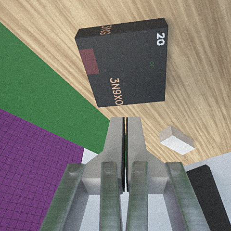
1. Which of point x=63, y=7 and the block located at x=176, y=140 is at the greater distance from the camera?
The block located at x=176, y=140
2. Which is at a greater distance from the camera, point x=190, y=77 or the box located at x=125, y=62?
Point x=190, y=77
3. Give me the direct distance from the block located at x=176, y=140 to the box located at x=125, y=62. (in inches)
5.9 inches
